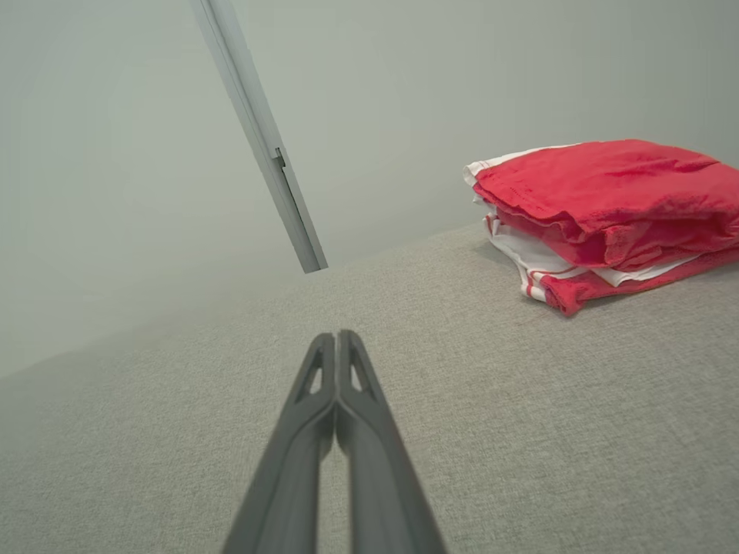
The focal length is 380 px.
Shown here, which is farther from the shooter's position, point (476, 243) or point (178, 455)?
point (476, 243)

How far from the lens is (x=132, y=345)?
1.470 ft

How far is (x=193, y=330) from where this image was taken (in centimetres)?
42.7

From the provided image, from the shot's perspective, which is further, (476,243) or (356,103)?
(356,103)

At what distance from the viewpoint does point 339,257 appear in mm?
819

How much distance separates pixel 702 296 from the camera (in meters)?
0.258

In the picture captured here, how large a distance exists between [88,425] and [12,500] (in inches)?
2.92

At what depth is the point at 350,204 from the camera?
0.772 metres

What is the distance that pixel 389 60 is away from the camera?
0.672m

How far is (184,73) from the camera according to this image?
0.665 m

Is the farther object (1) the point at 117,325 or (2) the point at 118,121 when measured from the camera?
(1) the point at 117,325

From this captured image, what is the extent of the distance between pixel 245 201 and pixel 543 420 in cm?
70.0

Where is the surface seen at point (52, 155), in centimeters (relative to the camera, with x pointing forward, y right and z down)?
(69.7, -62.6, -24.5)

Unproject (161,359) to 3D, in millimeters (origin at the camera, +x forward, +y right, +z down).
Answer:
(380, -224, 88)

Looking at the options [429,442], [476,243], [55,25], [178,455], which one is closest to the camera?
[429,442]

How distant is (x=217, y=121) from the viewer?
703mm

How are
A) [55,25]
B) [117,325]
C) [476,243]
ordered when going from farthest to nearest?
1. [117,325]
2. [55,25]
3. [476,243]

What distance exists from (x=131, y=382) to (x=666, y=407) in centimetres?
42.2

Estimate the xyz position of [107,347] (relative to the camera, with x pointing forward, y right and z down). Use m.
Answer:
(0.474, -0.357, 0.095)

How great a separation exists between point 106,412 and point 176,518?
17.1 cm

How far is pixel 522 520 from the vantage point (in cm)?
16.7

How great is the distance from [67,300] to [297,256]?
572mm

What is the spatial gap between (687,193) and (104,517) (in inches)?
16.81
